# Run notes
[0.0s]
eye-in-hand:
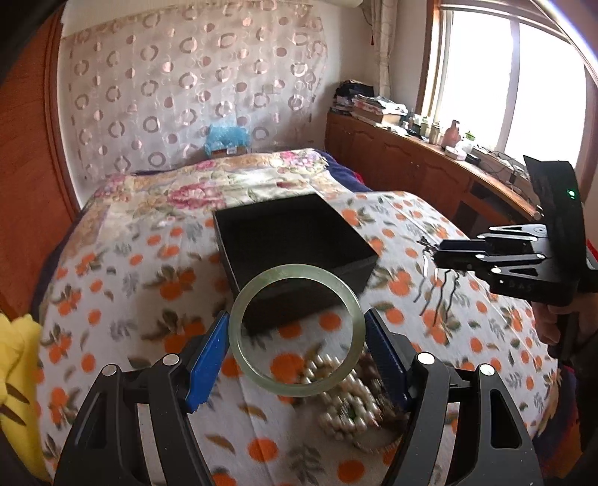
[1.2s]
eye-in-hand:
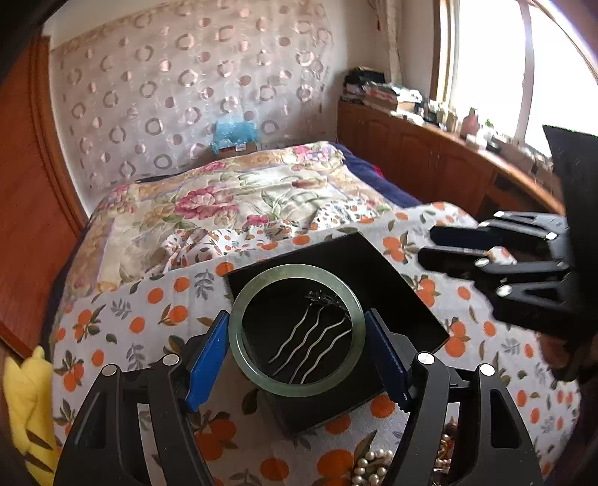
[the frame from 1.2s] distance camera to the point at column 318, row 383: 3.9 inches
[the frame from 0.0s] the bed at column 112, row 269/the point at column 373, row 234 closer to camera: the bed at column 112, row 269
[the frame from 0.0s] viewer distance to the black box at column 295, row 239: 11.1 inches
